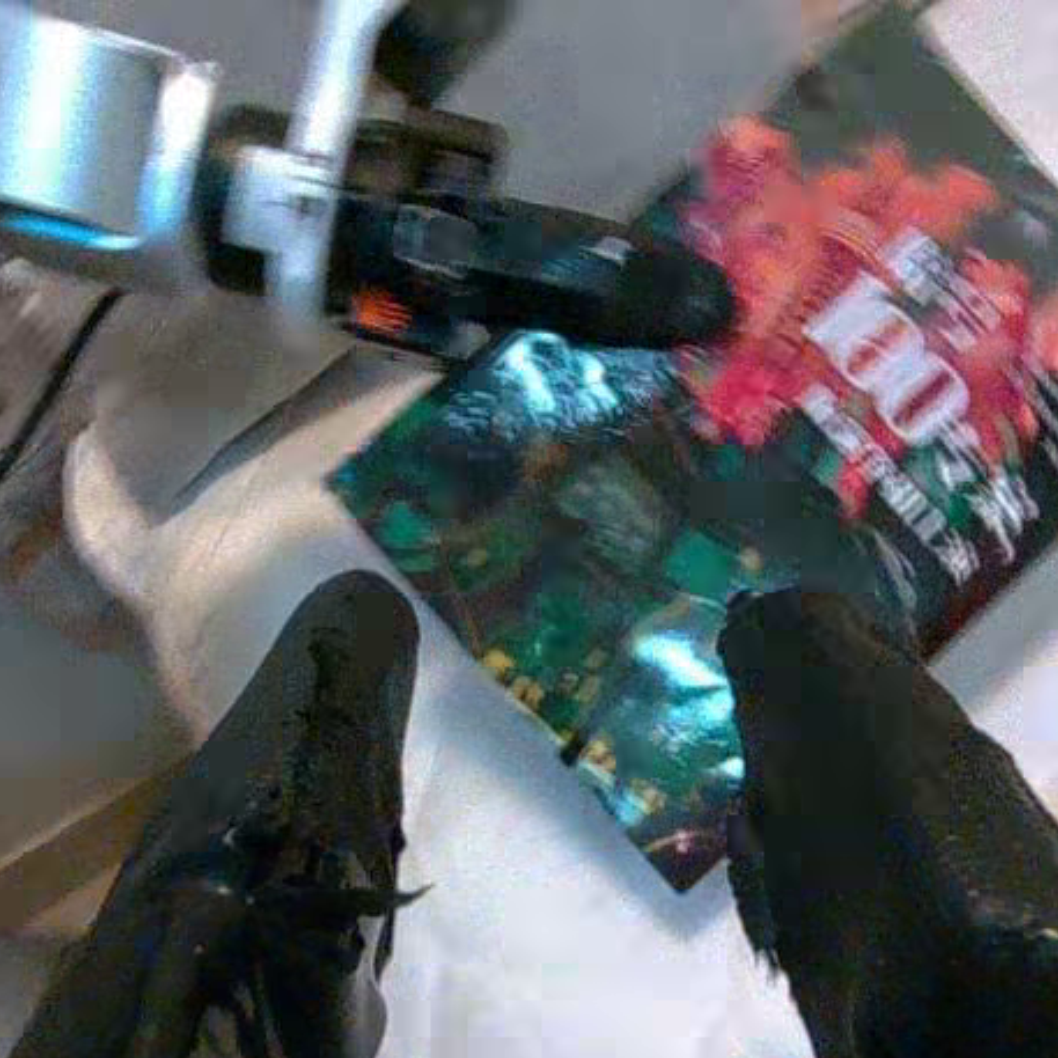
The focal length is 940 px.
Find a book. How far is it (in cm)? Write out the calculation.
Position in the image: (945, 369)
Edge pixels: (507, 685), (1056, 190)
Apparent size = √((1056 - 507)² + (685 - 190)²) = 739 px
True size ≈ 19.8 cm
Depth = focal length · true size / apparent size = 940 · 19.8 / 739 = 25.2 cm
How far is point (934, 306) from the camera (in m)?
0.248
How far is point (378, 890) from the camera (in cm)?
6.6
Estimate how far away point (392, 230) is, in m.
0.219
